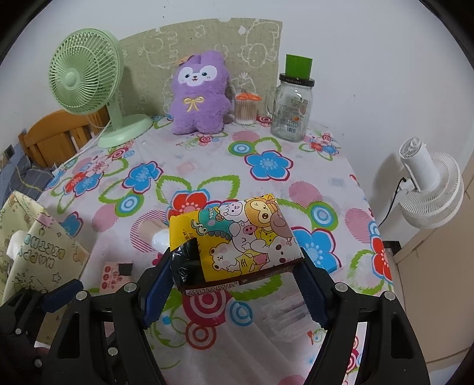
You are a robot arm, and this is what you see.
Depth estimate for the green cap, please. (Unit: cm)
approx. 25.4cm
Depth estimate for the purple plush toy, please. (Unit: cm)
approx. 33.8cm
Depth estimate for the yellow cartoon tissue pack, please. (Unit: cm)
approx. 9.9cm
